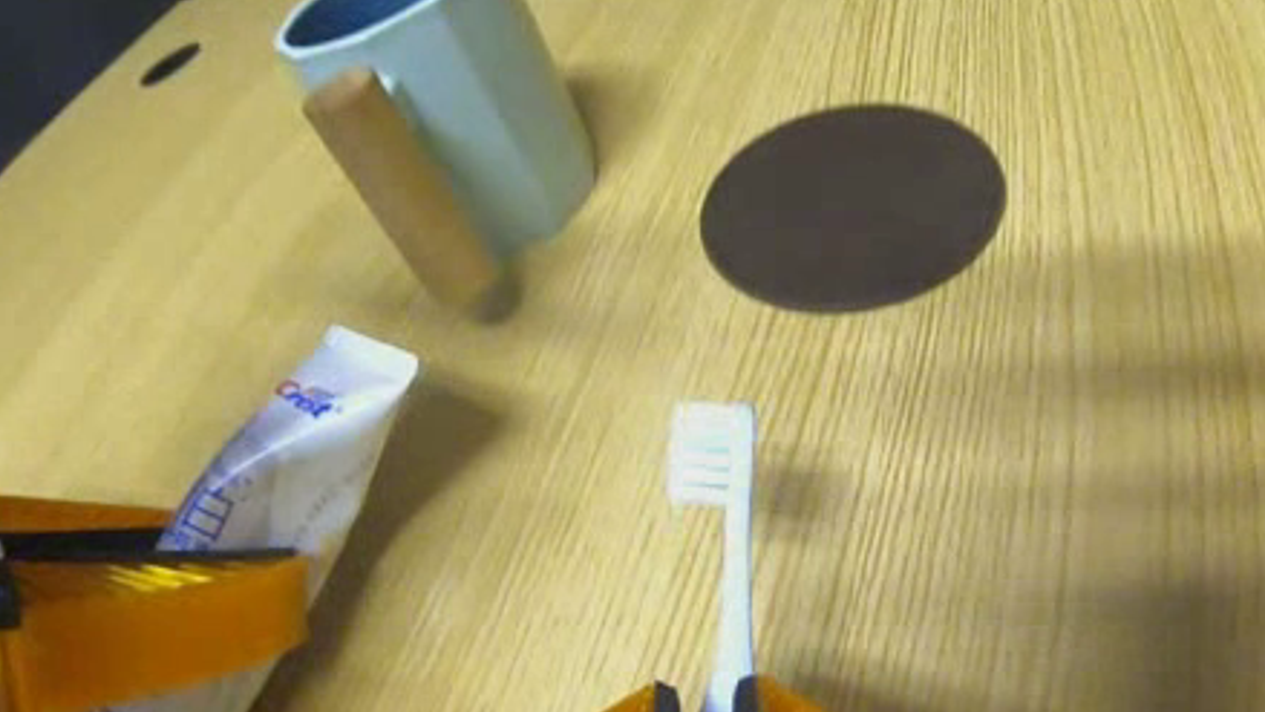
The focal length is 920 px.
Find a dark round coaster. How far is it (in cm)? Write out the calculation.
Position in the image: (857, 203)
Edge pixels: (700, 220), (1005, 197)
Apparent size = √((1005 − 700)² + (220 − 197)²) = 306 px
Physical size ≈ 9.1 cm
Distance from the camera = focal length × physical size / apparent size = 920 × 9.1 / 306 = 27.4 cm
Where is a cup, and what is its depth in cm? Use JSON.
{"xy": [433, 87], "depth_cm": 25.2}
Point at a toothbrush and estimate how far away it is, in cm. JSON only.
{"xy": [716, 428], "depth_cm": 17.3}
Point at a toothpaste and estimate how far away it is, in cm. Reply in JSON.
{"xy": [280, 491], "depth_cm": 19.6}
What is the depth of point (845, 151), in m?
0.283
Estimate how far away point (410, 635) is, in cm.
21.1
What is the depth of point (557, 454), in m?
0.238
